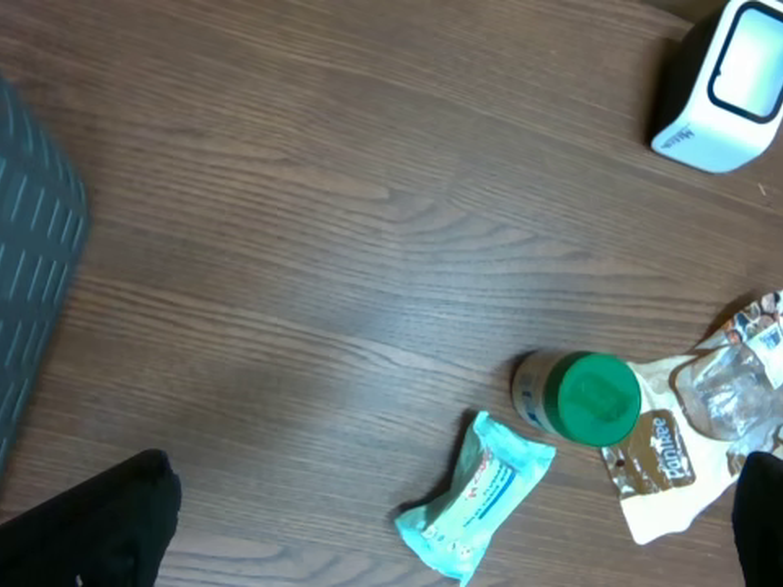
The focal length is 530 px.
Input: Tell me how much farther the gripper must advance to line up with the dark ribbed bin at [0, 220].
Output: Looks like 16.9 cm.
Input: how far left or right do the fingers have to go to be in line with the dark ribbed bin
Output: 20.8 cm to the left, more or less.
